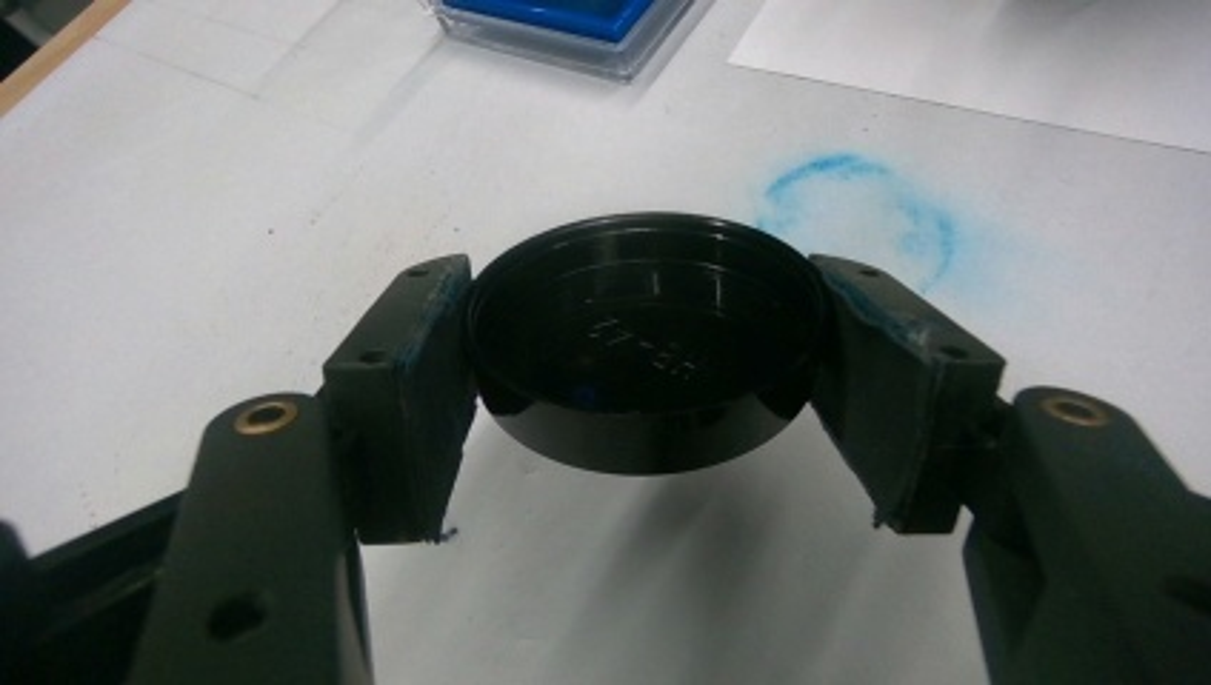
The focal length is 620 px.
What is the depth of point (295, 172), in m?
0.223
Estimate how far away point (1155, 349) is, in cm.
12.3
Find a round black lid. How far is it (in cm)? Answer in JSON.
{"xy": [646, 335], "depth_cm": 9.6}
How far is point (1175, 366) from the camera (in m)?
0.121
